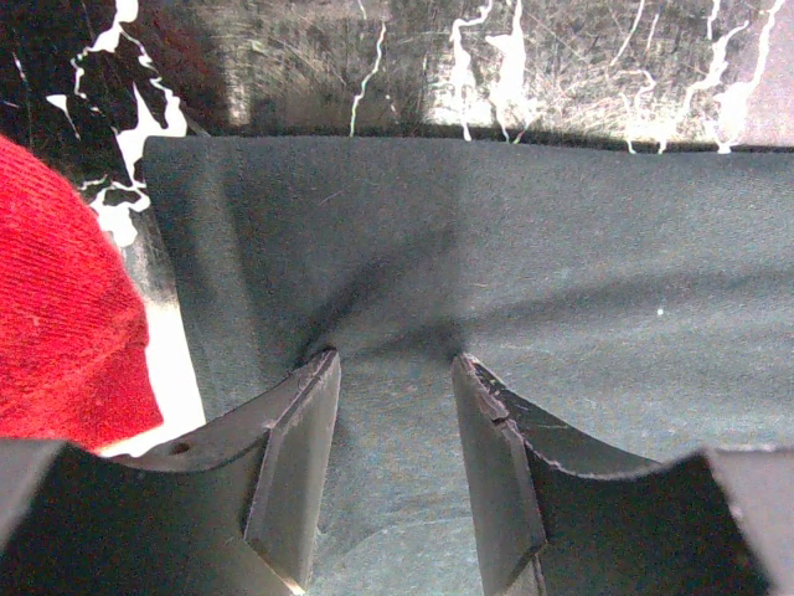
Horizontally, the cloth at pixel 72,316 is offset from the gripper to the left.
